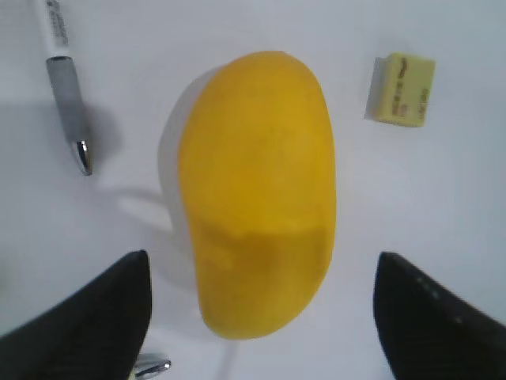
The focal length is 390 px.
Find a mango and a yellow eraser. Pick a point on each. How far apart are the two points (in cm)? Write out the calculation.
Mango: pixel (257, 189), depth ≈ 14.2 cm
Yellow eraser: pixel (402, 89), depth ≈ 18.3 cm
Gap across the image ≈ 8.2 cm
Depth gap = 18.3 - 14.2 = 4.1 cm
Straight-line distance = √(gap across the image² + depth gap²) = √(8.2² + 4.1²) = 9.2 cm
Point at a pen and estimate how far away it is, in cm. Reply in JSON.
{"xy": [65, 86], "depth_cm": 17.8}
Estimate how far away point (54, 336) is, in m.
0.07
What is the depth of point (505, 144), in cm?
19.9
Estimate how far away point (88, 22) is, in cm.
18.4
